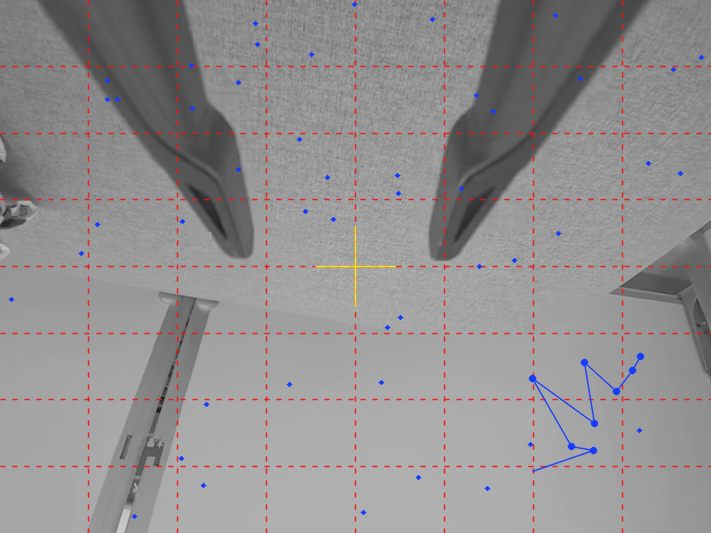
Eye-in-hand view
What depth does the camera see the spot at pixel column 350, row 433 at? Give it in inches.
Roughly 28.5 in from the viewpoint.
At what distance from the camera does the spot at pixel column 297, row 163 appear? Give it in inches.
Maybe 11.0 in.
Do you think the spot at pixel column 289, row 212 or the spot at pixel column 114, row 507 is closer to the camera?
The spot at pixel column 289, row 212, I think.
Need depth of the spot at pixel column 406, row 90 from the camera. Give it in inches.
I'd say 9.2 in.
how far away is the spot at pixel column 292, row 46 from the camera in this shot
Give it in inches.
It's roughly 8.6 in from the lens.
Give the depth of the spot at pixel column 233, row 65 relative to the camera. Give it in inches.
The spot at pixel column 233, row 65 sits about 9.0 in away.
